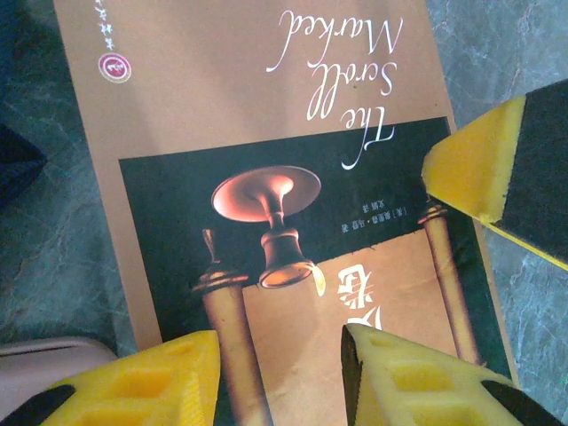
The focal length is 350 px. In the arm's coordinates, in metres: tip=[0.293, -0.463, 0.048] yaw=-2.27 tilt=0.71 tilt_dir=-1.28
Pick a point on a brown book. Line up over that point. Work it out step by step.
Brown book: at (266, 106)
Spot straight below the gripper: (264, 333)
Gap right in the picture ≈ 0.000 m
Gap up in the picture ≈ 0.071 m
Picture right, in the arm's axes = (cos(yaw), sin(yaw)) = (cos(-2.27), sin(-2.27)) = (-0.644, -0.765)
Picture up, in the arm's axes = (-sin(yaw), cos(yaw)) = (0.765, -0.644)
Move = gap right × picture right + gap up × picture up = 0.000 × (-0.644, -0.765) + 0.071 × (0.765, -0.644) = (0.054, -0.046) m
Goal = tip + move = (0.293, -0.463) + (0.054, -0.046) = (0.347, -0.509) m
Distance to move = √(0.054² + (-0.046)²) = 0.071 m
Lined up to begin with (within 0.02 m)? 0.071 ≥ 0.02, so no
